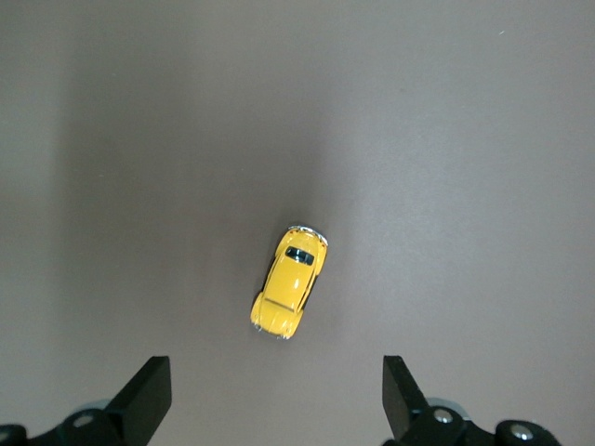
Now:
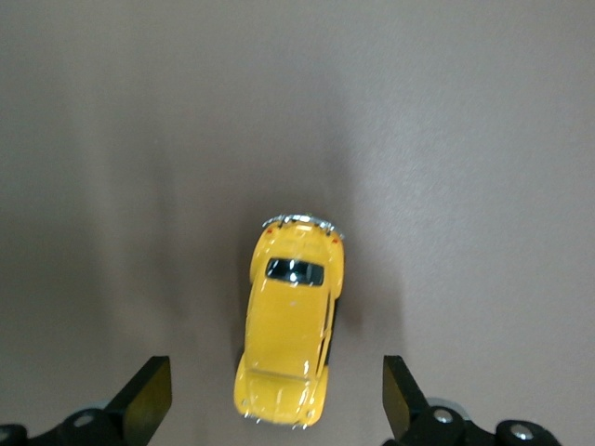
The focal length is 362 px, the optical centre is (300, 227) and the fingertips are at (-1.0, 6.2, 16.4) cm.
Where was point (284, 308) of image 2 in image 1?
[289, 272]
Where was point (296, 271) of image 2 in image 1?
[299, 256]
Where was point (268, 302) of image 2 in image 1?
[282, 268]
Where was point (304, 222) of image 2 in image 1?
[309, 232]
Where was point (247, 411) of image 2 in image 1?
[256, 321]
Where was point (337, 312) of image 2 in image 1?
[315, 282]
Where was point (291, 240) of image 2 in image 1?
[301, 239]
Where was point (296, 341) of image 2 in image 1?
[291, 291]
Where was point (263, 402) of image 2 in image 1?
[266, 319]
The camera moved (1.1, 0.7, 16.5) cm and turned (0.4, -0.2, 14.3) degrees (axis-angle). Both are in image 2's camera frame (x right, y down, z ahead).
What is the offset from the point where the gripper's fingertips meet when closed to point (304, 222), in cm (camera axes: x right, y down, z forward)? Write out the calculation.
In image 1: (309, 232)
Lens distortion: small
Corrected for the turn = (309, 232) rotated by (-0.4, 0.2, -14.3) degrees = (312, 232)
Disparity in y = 232 - 222 = 10 px
Pixels from centre = 232 - 227 = 5 px
Depth = (focal length × move down - pixels from centre × move ahead) / disparity = (362 × 0.7 - 5 × 16.5) / 10 = (253.4 - 82.5) / 10 = 170.9 / 10 = 17.1 cm
Right of the camera = (x - centre x) × depth / focal length = (304 - 300) × 17.1 / 362 = 0.2 cm
Down from the camera = (y - centre y) × depth / focal length = (222 - 227) × 17.1 / 362 = -0.2 cm
From the fingertips = (right, down, depth) - fingertips = (0.2, -0.2, 17.1) - (-1.0, 6.2, 16.4) = (1.2, -6.4, 0.7) cm
Would the fingertips close on that exact spot? no
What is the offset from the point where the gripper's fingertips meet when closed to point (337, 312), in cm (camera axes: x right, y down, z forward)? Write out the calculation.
In image 1: (315, 282)
Lens distortion: small
Corrected for the turn = (315, 282) rotated by (-0.4, 0.2, -14.3) degrees = (330, 279)
Disparity in y = 279 - 312 = -33 px
Pixels from centre = 279 - 227 = 52 px
Depth = (focal length × move down - pixels from centre × move ahead) / disparity = (362 × 0.7 - 52 × 16.5) / (-33) = (253.4 - 858) / (-33) = -604.6 / (-33) = 18.3 cm
Right of the camera = (x - centre x) × depth / focal length = (337 - 300) × 18.3 / 362 = 1.9 cm
Down from the camera = (y - centre y) × depth / focal length = (312 - 227) × 18.3 / 362 = 4.3 cm
From the fingertips = (right, down, depth) - fingertips = (1.9, 4.3, 18.3) - (-1.0, 6.2, 16.4) = (2.9, -1.9, 1.9) cm
Would the fingertips close on that exact spot? no
